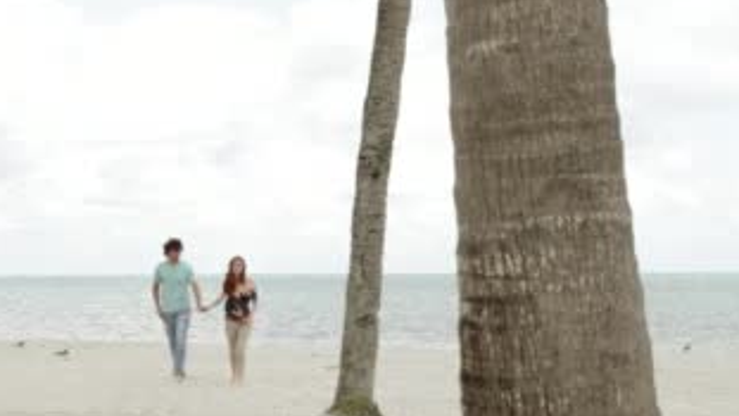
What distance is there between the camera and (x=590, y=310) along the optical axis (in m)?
3.88

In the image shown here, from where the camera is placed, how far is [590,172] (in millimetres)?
3910

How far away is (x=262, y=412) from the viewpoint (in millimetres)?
13678

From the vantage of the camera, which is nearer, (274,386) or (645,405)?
(645,405)

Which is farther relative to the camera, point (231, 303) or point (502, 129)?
point (231, 303)

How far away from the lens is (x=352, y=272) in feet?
39.6

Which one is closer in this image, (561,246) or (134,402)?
(561,246)

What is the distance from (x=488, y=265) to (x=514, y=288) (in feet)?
0.41

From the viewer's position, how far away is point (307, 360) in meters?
25.7

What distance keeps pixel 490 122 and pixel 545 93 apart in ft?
0.64

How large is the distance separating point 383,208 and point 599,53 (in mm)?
8007

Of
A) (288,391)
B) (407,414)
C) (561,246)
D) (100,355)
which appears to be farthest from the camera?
(100,355)

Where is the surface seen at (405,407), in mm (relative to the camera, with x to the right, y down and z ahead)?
(452, 2528, 15525)

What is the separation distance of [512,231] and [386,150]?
8.15 m

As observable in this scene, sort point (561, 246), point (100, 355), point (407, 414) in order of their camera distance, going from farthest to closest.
point (100, 355), point (407, 414), point (561, 246)

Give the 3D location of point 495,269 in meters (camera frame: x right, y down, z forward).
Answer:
(0.40, 0.20, 3.93)

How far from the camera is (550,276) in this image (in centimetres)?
386

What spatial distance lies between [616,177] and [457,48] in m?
0.66

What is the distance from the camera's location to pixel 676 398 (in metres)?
18.4

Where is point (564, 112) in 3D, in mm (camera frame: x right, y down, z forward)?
(606, -294, 3889)

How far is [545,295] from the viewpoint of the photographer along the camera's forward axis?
3854 mm

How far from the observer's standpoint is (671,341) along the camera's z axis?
150 feet

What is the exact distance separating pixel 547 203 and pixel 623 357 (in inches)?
22.0
